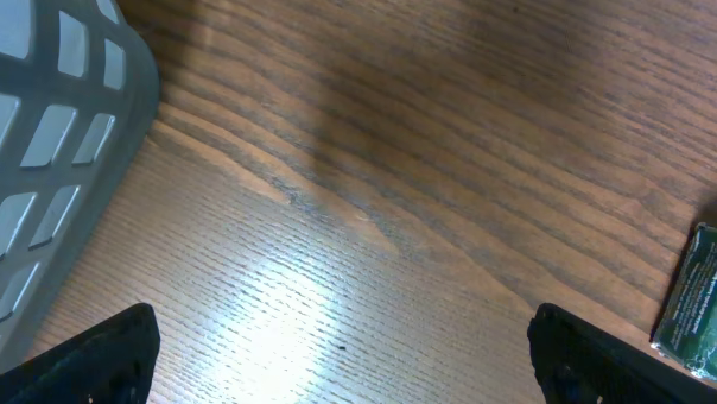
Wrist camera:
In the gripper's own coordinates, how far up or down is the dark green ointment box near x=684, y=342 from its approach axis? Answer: 0.064 m down
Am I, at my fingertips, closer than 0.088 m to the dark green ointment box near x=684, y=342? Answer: no
